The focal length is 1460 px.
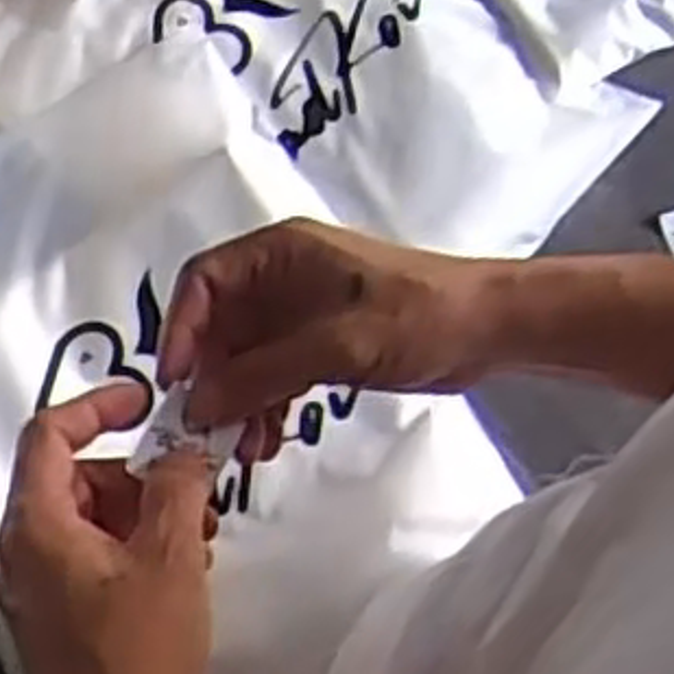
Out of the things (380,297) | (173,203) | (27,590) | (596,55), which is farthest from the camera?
(596,55)

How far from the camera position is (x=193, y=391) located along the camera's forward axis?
1.838 feet

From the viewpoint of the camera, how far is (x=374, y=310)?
54.4cm

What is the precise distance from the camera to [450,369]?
567 mm

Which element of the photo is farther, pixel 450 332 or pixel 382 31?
pixel 382 31

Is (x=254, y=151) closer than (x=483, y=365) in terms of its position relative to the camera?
No

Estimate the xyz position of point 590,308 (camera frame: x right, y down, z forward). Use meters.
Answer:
(0.095, -0.011, 0.558)

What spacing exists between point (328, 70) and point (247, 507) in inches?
10.03

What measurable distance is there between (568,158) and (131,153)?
0.242 meters

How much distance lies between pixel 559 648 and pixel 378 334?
0.164 metres

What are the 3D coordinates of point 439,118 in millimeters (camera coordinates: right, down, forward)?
(57, -120, 801)

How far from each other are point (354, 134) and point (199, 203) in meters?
0.100

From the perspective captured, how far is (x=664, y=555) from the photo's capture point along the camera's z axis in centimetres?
38.6

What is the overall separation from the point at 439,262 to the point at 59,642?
199 millimetres

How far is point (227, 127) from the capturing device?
30.49 inches

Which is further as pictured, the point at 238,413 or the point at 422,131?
the point at 422,131

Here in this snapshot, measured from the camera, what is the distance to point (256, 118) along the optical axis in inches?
31.44

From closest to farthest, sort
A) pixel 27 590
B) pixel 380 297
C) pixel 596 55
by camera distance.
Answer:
pixel 27 590
pixel 380 297
pixel 596 55

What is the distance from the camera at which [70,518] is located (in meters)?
0.507

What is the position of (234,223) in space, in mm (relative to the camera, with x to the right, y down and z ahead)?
(-54, -59, 762)

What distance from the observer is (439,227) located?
77.9 cm

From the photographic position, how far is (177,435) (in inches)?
22.11

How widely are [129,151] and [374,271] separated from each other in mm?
279
